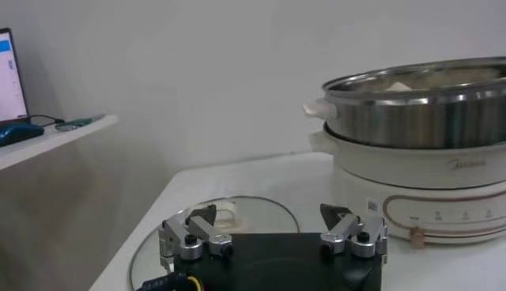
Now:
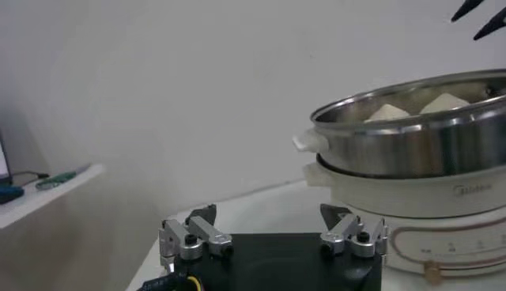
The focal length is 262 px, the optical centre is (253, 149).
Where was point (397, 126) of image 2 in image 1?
[404, 97]
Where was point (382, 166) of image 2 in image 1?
[385, 136]
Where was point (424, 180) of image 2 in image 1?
[423, 152]
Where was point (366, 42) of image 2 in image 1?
[388, 19]
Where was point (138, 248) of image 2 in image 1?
[143, 201]
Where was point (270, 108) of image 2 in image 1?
[283, 78]
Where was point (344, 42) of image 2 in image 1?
[365, 17]
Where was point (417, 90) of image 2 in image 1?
[429, 72]
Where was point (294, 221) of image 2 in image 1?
[294, 187]
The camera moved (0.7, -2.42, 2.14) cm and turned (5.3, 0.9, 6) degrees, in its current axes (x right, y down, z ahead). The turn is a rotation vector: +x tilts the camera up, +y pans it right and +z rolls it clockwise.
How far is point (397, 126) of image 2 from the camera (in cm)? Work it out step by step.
In image 1: (404, 97)
Lens distortion: small
With the camera's turn undone = (404, 97) rotated by (-5.3, -0.9, -6) degrees = (391, 107)
Shift in y = 107 − 126 = -19 px
Pixels from centre = 107 − 149 = -42 px
Depth = (focal length × move down − pixels from centre × move ahead) / shift = (262 × (-2.42) − (-42) × 2.14) / (-19) = (-634.04 − (-89.88)) / (-19) = -544.16 / (-19) = 28.6 cm
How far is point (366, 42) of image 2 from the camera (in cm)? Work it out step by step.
In image 1: (388, 19)
Lens distortion: small
With the camera's turn undone = (388, 19) rotated by (-5.3, -0.9, -6) degrees = (365, 36)
Shift in y = 36 − 42 = -6 px, too small to triangulate
Depth ≈ 66.5 cm
